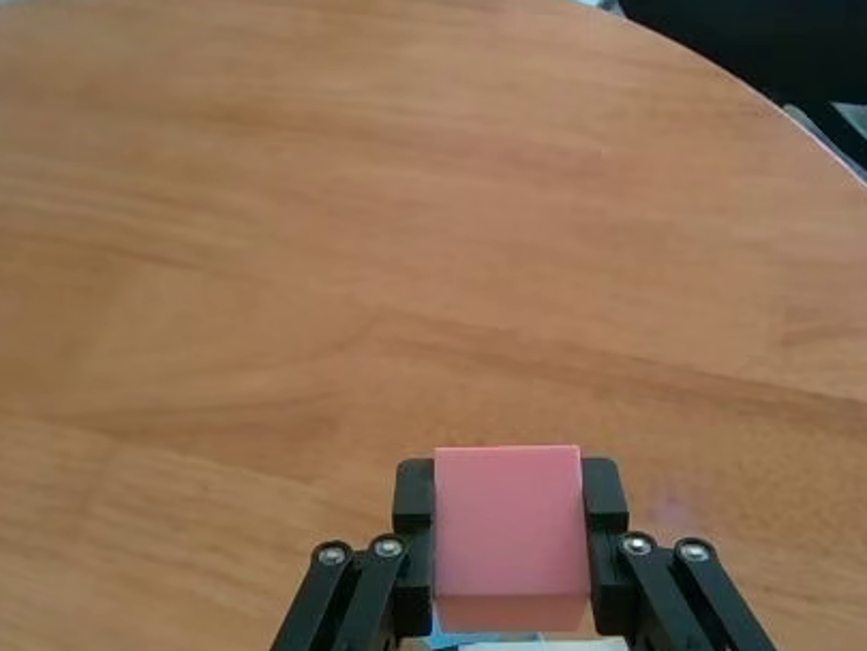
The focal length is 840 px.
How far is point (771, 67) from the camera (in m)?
0.98
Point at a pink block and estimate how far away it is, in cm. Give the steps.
Pixel: (510, 502)
Endpoints: (435, 538), (585, 538)
Size in pixels = 585 - 435 = 150 px
True size ~ 2.9 cm
Distance from the camera = focal length * true size / size in pixels = 840 * 2.9 / 150 = 16.2 cm
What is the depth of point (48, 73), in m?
0.42
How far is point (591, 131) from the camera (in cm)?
38.8
